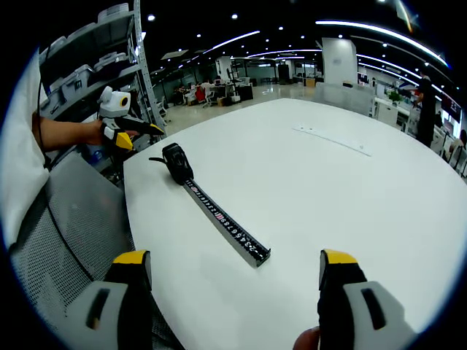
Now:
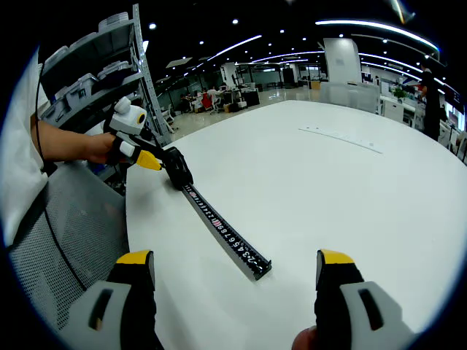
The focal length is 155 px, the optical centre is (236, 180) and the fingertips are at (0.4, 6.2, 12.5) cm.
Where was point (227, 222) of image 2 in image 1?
[229, 215]
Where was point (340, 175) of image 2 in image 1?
[331, 175]
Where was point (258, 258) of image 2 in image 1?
[259, 247]
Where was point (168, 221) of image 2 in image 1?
[170, 214]
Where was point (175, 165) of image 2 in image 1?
[177, 161]
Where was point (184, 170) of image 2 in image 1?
[185, 166]
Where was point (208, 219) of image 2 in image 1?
[211, 213]
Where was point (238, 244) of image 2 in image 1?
[240, 235]
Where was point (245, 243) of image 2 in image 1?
[247, 234]
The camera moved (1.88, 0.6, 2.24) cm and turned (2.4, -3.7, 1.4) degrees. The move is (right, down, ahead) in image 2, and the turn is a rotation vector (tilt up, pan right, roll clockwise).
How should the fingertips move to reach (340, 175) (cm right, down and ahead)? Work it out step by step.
Same point in image 1: (331, 175)
Lens distortion: too large to triangulate
Estimated depth: about 25.7 cm
Right of the camera: about 20.8 cm
Down from the camera: about -1.0 cm
Offset = (right, down, depth) - fingertips = (20.8, -1.0, 25.7) - (0.4, 6.2, 12.5) = (20.4, -7.2, 13.2) cm
Between the fingers? no
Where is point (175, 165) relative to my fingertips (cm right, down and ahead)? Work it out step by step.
Same point in image 1: (177, 161)
Lens distortion: small
With the camera's turn undone = (177, 161) rotated by (-2.4, 3.7, -1.4) degrees = (188, 169)
Shift in x = 188 - 175 = 13 px
Pixels from centre = 188 - 236 = -48 px
Depth = (focal length * move right - pixels from centre * move ahead) / shift = (155 * 1.88 - (-48) * 2.24) / 13 = (291.4 - (-107.52)) / 13 = 398.92 / 13 = 30.7 cm
Right of the camera: about -12.7 cm
Down from the camera: about -3.1 cm
Offset = (right, down, depth) - fingertips = (-12.7, -3.1, 30.7) - (0.4, 6.2, 12.5) = (-13.1, -9.3, 18.2) cm
Between the fingers? no
